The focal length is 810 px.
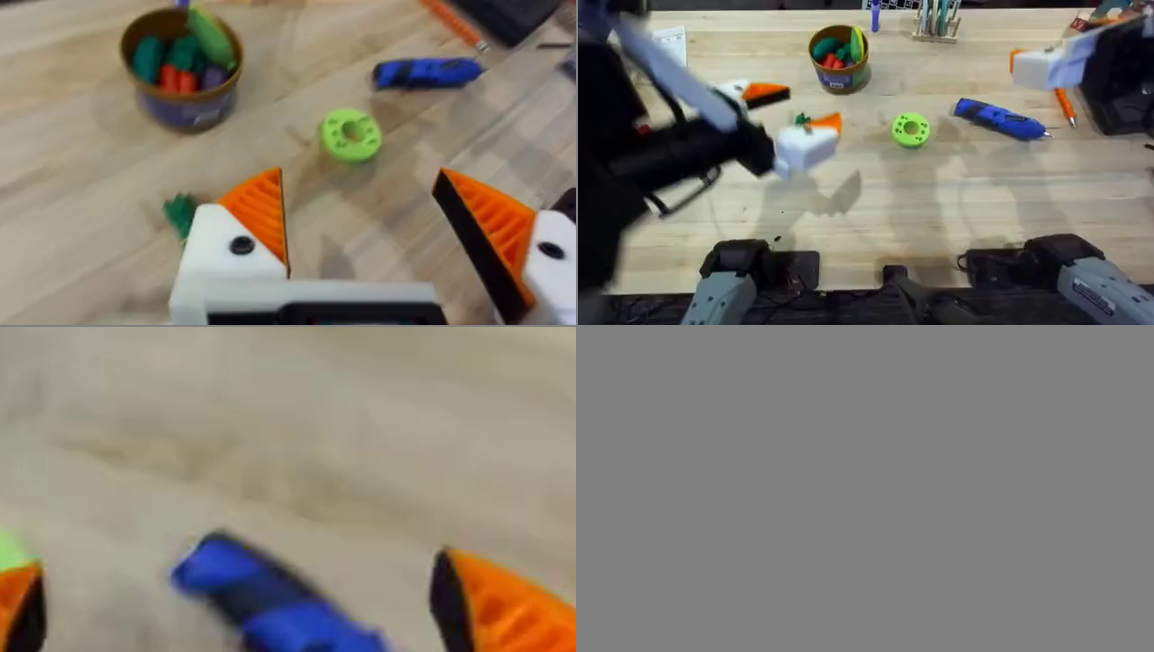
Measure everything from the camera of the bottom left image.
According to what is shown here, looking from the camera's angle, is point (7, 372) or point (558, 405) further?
point (558, 405)

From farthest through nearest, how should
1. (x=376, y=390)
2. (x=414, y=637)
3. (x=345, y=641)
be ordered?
(x=376, y=390) → (x=414, y=637) → (x=345, y=641)

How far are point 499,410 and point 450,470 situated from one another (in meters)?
0.058

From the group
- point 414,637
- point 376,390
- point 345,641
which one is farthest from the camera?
point 376,390

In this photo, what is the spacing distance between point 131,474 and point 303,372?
0.133 m

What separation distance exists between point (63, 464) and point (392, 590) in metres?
0.213

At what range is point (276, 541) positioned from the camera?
0.489 meters

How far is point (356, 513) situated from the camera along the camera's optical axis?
50.5cm

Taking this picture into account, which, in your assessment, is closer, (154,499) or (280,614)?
(280,614)

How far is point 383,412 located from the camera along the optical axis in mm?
535

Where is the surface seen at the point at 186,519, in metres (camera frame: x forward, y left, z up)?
(0.485, 0.062, -0.018)

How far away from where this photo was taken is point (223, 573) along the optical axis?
44.0cm

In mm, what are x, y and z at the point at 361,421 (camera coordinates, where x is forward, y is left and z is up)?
(530, -46, 43)

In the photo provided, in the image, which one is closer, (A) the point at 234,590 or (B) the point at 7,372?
(A) the point at 234,590

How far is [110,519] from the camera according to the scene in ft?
1.568

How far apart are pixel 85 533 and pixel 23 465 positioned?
0.057 m

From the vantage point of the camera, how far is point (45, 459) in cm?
48.5

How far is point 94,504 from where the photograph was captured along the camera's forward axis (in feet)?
1.575

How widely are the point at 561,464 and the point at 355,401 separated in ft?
0.455

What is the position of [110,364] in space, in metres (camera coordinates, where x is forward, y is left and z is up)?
(0.517, 0.114, 0.080)

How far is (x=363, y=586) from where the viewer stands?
19.19 inches

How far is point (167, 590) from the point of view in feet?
1.532

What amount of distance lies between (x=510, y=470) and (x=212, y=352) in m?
0.205
